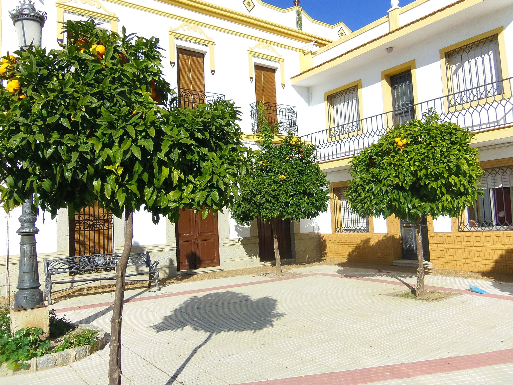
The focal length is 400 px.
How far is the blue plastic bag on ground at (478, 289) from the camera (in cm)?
773.0
